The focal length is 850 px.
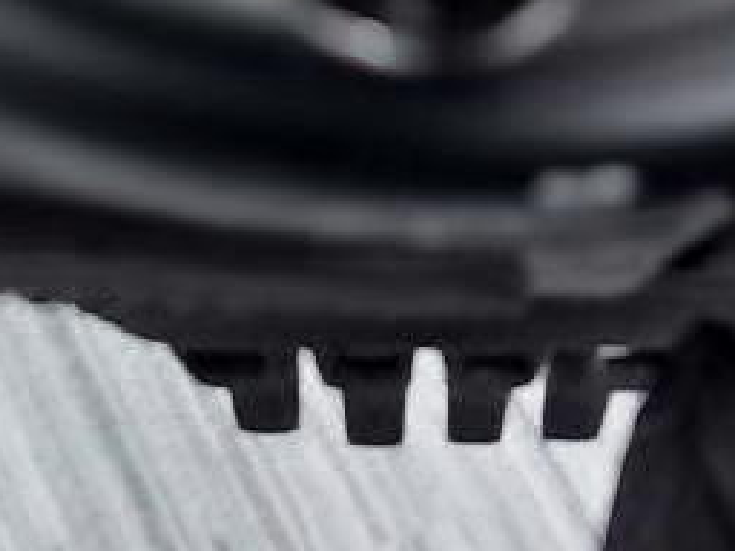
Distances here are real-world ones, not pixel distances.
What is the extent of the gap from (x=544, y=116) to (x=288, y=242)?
1.5 cm

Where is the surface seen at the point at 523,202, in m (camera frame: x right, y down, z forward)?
(0.008, -0.004, 0.045)

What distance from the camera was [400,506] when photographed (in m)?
0.560

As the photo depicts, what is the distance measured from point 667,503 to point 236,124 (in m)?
0.034

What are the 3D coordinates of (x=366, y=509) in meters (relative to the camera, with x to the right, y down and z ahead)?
(-0.001, 0.157, 0.555)

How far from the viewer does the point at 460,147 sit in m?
0.046

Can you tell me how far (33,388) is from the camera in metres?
0.552

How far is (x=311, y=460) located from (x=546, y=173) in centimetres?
53.6

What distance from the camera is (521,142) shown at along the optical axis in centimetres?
4.5

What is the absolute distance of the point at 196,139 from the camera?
47mm

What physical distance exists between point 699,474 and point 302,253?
0.026m

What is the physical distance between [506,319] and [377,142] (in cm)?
1.6

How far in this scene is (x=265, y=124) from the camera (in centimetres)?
4.7

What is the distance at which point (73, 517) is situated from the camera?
1.707 feet

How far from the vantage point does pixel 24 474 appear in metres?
0.527

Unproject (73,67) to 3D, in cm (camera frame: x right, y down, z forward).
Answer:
(-1.5, -1.0, 4.7)

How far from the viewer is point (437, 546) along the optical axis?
55.2 centimetres

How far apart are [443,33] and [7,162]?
23 mm
